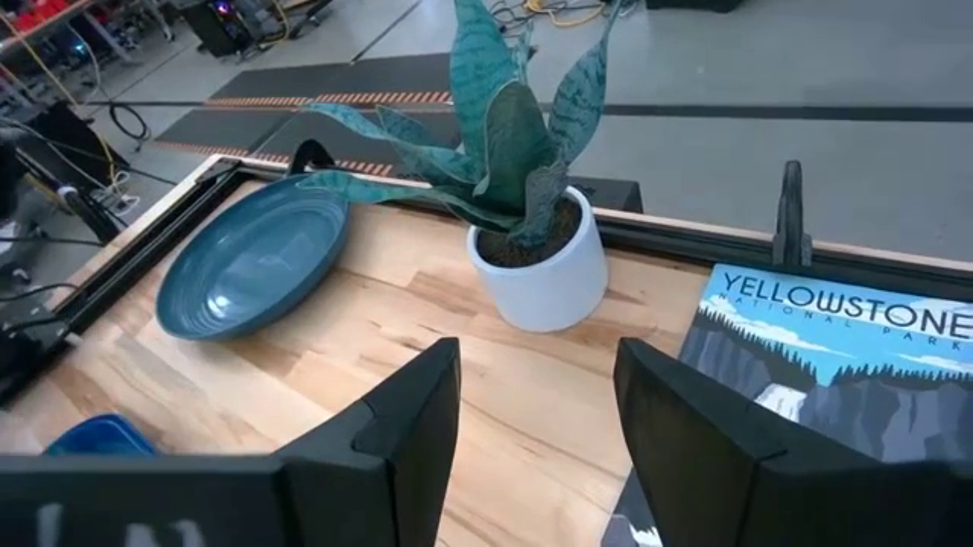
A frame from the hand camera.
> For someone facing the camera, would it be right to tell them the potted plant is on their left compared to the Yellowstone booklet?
no
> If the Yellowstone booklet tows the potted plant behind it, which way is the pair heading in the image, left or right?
right
